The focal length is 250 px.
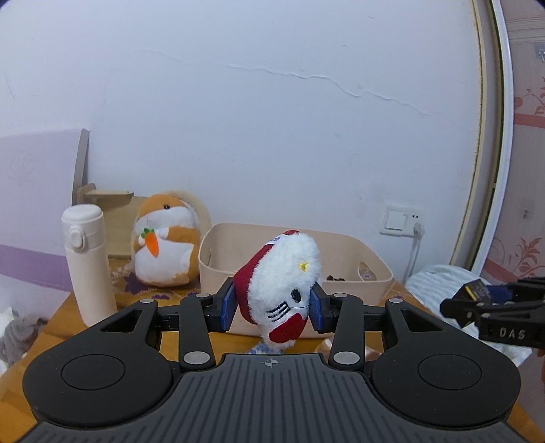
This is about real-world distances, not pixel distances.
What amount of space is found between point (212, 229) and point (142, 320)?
0.383m

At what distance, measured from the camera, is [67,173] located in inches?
16.79

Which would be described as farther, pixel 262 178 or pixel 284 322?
pixel 262 178

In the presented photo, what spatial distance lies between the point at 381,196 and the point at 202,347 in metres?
0.680

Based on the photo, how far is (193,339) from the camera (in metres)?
0.069

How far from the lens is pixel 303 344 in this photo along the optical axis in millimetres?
360

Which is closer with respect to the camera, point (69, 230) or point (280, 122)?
point (69, 230)

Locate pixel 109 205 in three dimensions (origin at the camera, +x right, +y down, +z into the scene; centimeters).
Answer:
(-37.2, -4.0, 49.5)

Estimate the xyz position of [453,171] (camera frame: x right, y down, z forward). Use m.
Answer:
(0.605, -0.173, 0.679)

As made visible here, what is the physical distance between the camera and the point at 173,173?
1.785 feet

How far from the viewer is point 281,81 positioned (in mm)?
521

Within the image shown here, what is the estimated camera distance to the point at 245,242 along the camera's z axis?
510mm

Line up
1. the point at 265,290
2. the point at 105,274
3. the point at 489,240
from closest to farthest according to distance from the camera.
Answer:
1. the point at 265,290
2. the point at 105,274
3. the point at 489,240

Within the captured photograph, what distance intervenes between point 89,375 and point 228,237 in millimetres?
459

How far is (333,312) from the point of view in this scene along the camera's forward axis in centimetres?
10.2

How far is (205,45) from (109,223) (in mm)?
470

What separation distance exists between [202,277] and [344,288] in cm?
19.2

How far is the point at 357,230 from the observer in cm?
67.3

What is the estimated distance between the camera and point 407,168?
0.645 m

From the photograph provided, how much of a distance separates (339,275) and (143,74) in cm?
64.2

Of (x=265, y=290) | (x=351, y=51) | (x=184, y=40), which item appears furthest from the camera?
(x=351, y=51)

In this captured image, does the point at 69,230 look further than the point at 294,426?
Yes

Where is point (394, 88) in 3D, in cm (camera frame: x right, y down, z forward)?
(33.1, -36.6, 56.4)
